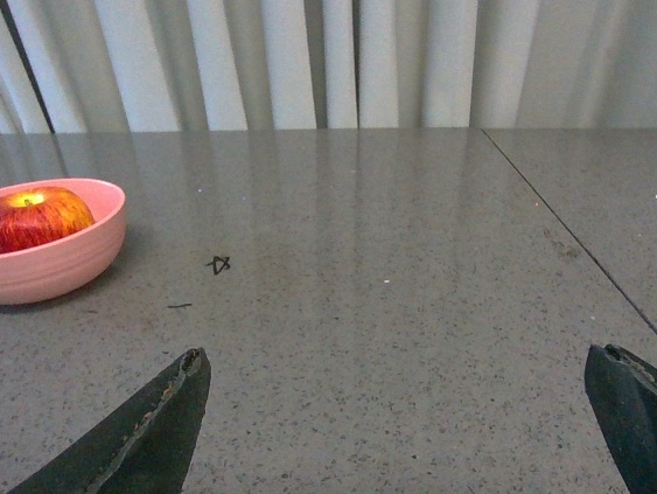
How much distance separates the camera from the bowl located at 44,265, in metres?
About 0.304 metres
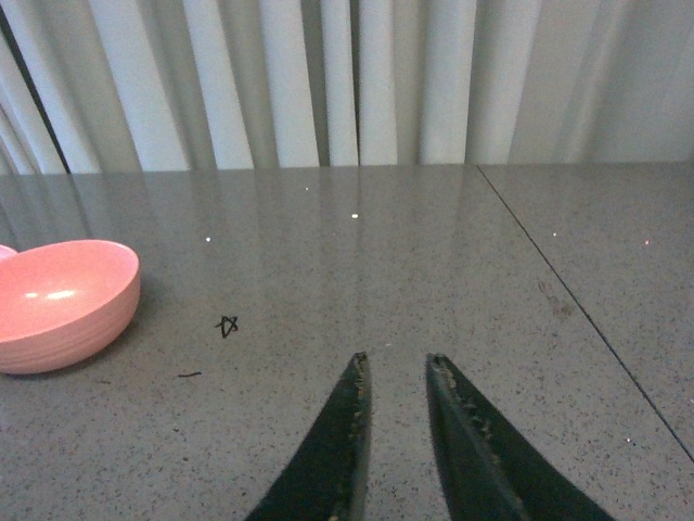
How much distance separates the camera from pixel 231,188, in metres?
About 0.636 metres
